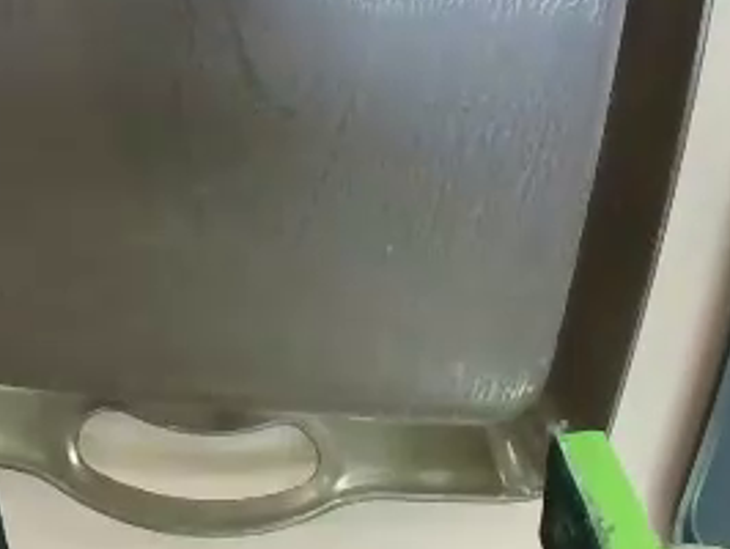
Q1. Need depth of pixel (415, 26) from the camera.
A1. 307 mm

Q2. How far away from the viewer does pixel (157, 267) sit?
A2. 329 mm

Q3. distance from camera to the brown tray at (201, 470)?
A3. 352 mm

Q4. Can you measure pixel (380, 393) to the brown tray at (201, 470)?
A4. 70 mm

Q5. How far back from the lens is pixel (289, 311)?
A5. 341 mm

